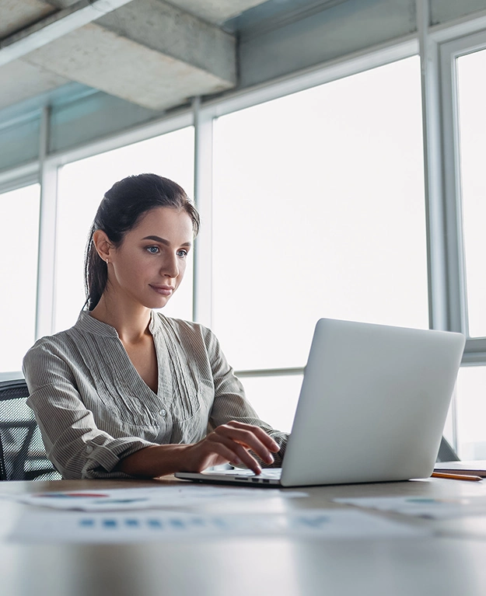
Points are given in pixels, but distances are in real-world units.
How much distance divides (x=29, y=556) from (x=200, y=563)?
118mm

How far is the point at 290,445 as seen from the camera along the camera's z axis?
38.4 inches

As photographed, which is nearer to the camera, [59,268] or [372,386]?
[372,386]

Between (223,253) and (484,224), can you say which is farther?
(223,253)

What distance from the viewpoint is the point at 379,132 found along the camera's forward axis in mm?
3850

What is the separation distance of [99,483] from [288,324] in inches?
121

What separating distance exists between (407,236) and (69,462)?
266cm

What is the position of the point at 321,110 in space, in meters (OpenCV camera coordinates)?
(0.45, -1.08, 4.16)

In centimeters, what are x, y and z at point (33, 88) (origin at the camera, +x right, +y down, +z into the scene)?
(-150, -150, 516)

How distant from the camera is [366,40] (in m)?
3.82

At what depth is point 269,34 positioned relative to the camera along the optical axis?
4.26 meters

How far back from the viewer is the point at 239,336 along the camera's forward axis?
4348 mm

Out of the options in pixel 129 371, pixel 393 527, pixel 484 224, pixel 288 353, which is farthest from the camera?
pixel 288 353

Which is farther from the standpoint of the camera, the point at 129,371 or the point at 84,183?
the point at 84,183

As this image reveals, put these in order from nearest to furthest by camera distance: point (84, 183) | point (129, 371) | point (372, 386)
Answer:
1. point (372, 386)
2. point (129, 371)
3. point (84, 183)

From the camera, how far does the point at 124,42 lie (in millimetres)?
3938

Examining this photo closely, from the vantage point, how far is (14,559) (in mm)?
468

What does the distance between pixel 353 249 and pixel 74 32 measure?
190cm

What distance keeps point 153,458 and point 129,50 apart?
10.7 feet

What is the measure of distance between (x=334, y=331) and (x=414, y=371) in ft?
0.64

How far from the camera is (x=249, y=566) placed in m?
0.44

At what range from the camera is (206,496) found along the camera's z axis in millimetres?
858

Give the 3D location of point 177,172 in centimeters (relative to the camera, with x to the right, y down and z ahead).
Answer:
(-44, -84, 482)
